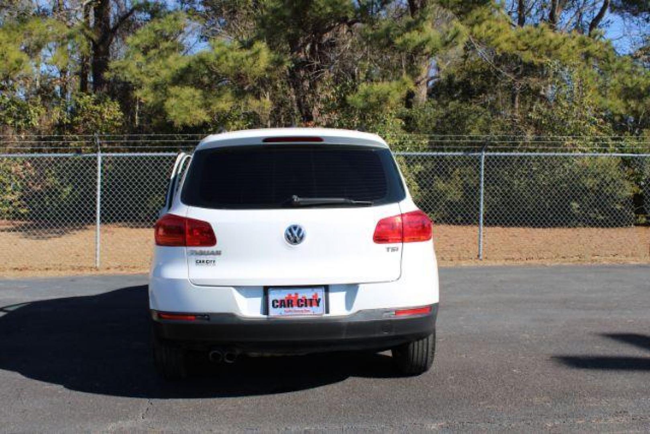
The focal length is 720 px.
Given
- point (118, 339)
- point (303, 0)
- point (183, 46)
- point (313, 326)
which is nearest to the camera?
point (313, 326)

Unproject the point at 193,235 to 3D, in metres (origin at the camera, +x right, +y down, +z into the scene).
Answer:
(-0.83, 0.11, 4.52)

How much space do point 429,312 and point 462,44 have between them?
1157 cm

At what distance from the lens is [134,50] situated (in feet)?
58.6

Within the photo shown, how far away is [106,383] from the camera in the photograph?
202 inches

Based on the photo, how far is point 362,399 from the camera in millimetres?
4754

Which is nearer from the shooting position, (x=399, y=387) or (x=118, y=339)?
(x=399, y=387)

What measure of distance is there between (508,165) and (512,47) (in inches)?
109

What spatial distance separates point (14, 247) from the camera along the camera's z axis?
14781mm

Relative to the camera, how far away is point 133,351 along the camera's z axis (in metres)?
6.03

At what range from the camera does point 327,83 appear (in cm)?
1775

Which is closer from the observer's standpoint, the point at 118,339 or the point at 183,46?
the point at 118,339

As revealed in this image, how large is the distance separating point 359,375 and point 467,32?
1140 centimetres

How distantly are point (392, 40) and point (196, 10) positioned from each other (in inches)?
483

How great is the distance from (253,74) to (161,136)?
4828 mm

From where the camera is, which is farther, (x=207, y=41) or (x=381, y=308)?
(x=207, y=41)

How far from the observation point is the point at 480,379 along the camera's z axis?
516 centimetres

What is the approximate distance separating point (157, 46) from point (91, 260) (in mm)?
7779

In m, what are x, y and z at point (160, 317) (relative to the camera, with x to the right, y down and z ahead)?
(-1.06, 0.65, 4.63)

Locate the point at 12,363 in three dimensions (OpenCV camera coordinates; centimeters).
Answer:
(-249, 116, 572)

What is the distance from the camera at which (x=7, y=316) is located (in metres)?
7.56

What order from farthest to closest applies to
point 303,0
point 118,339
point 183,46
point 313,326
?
point 183,46, point 303,0, point 118,339, point 313,326

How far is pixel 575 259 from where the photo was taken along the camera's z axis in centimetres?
1205
